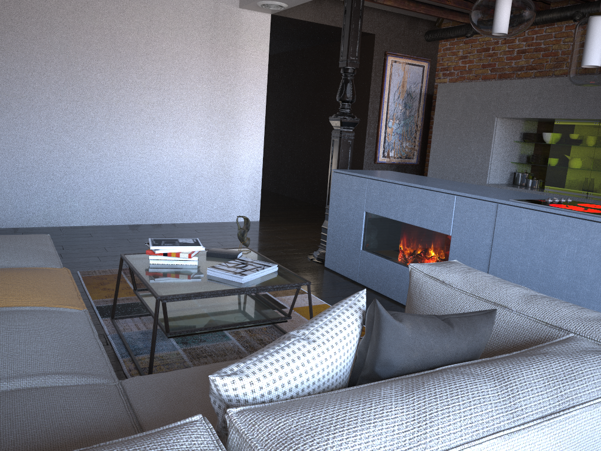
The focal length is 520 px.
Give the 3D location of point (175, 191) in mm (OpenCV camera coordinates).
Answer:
(-1398, -423, 5832)

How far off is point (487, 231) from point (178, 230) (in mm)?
3504

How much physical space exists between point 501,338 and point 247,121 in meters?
4.91

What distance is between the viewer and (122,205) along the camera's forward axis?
5.58 meters

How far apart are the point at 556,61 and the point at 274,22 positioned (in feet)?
10.8

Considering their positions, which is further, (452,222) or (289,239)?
(289,239)

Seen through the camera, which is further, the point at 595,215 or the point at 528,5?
the point at 528,5

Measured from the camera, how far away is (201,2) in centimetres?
556

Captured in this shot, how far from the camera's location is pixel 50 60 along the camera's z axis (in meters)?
4.98

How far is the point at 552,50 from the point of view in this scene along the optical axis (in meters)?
5.80

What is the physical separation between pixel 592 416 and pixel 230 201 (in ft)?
17.6

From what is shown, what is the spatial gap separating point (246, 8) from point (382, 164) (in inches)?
108

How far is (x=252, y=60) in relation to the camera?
5975mm

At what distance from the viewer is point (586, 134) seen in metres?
5.11

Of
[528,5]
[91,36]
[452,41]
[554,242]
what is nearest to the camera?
[554,242]

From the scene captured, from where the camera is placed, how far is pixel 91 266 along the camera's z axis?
3.98 metres

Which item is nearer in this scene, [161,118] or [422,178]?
[422,178]

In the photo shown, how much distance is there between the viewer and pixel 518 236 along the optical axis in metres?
2.75

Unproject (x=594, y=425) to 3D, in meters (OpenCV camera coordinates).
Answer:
(0.60, 0.40, 1.05)

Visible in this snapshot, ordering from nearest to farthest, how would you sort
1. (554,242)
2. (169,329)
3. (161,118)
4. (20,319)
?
1. (20,319)
2. (169,329)
3. (554,242)
4. (161,118)

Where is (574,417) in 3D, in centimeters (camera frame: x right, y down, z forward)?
(54, 37, 103)

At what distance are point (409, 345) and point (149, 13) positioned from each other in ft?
16.9

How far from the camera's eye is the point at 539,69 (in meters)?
5.95
